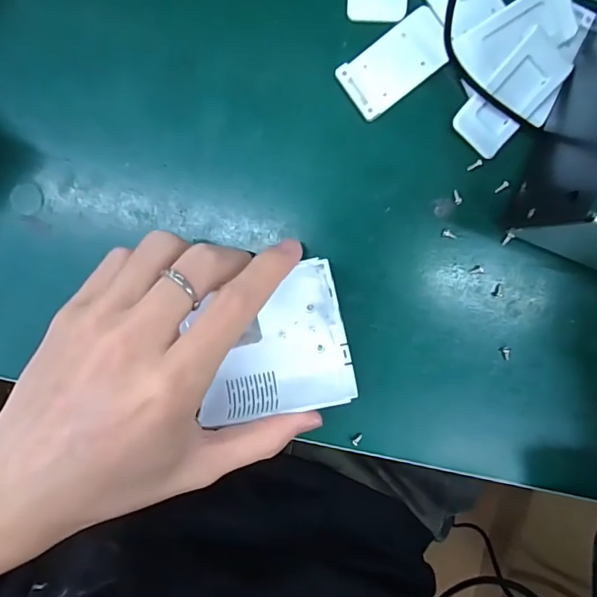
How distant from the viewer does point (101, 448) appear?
0.164 m

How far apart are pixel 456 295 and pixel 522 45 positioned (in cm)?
11.8

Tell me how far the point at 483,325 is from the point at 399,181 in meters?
0.086

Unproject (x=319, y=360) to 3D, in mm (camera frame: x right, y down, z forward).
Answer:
(11, 31, 225)

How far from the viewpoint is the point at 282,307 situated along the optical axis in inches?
8.76

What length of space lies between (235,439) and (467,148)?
6.99 inches

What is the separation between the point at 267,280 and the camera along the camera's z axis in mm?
191

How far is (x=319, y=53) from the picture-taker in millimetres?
221

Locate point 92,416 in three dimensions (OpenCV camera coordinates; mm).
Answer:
(-75, 43, 166)

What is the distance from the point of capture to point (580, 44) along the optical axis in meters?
0.211

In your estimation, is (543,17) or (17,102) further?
(17,102)

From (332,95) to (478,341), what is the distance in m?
0.145

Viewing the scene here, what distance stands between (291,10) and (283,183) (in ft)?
0.270

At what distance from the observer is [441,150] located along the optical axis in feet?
0.732

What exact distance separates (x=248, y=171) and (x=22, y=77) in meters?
0.122

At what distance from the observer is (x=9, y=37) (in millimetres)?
230

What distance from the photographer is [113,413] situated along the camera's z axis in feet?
0.536

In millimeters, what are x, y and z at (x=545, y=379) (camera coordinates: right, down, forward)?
(134, 44, 241)

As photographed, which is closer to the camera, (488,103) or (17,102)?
(488,103)

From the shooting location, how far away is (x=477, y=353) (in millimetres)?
235
